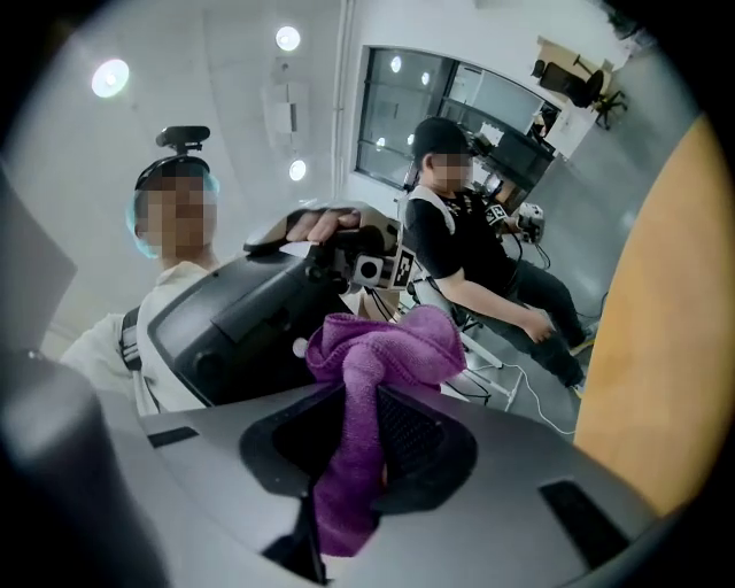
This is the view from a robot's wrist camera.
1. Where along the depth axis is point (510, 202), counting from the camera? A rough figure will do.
2.93 m from the camera.
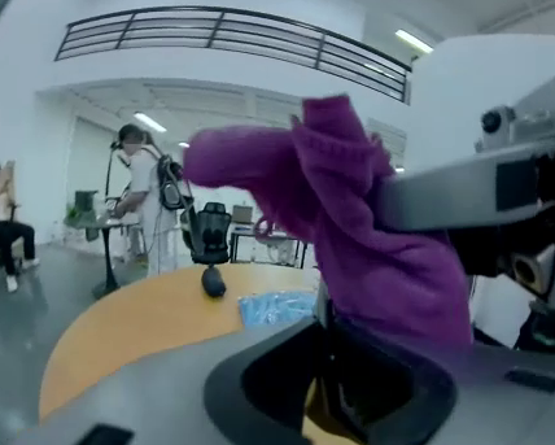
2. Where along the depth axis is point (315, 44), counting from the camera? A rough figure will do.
2.20 m from the camera.
